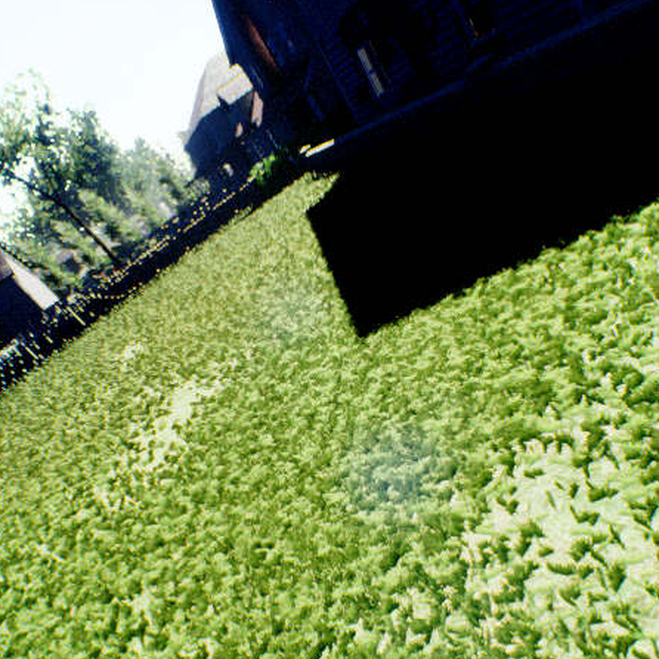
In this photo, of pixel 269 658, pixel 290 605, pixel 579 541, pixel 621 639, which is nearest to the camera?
pixel 621 639

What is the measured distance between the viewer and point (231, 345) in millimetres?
7113

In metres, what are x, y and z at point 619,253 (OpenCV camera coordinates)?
(2.13, -0.53, 3.53)

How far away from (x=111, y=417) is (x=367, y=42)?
13.7 m

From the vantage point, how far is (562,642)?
5.51 feet

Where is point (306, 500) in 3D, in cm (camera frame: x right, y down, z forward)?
(-16, 122, 323)

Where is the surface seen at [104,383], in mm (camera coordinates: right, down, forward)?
(-4975, 1254, 10409)

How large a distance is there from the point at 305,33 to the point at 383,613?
93.9ft

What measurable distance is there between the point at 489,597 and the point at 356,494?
45.5 inches

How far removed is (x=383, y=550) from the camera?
2.51 m

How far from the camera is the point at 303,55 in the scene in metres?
26.6

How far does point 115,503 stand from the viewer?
511cm

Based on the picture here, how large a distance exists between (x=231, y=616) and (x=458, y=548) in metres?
1.45

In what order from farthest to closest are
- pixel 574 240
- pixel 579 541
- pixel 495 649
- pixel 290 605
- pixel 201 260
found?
pixel 201 260 > pixel 574 240 > pixel 290 605 > pixel 579 541 > pixel 495 649

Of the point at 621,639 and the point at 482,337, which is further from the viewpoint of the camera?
the point at 482,337

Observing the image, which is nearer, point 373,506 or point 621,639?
point 621,639

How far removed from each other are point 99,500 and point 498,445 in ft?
15.0

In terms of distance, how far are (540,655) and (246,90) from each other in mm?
44281

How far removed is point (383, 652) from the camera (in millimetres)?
2037

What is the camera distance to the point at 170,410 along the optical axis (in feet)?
21.7

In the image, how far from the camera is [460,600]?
204 centimetres

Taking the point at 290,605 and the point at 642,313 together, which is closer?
the point at 290,605

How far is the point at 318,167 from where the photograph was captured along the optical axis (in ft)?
58.6
